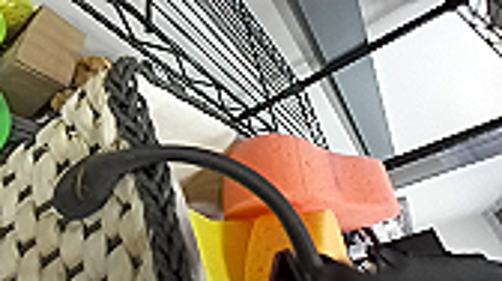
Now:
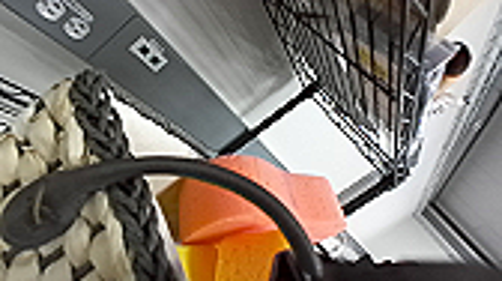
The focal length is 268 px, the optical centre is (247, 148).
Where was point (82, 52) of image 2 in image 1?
out of view
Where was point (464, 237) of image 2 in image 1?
out of view
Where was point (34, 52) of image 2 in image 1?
out of view
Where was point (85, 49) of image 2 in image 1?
out of view
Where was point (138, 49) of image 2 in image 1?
out of view
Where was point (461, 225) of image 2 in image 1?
out of view
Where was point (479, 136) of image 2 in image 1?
out of view
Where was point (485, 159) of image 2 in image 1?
out of view
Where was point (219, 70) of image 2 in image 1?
out of view
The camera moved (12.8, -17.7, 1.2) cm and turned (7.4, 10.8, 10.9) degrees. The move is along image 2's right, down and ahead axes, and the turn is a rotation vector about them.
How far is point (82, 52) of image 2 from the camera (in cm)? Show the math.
In image 1: out of view, so can't triangulate
Depth: about 44.7 cm
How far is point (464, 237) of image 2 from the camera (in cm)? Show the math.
In image 1: out of view, so can't triangulate
Depth: about 342.8 cm
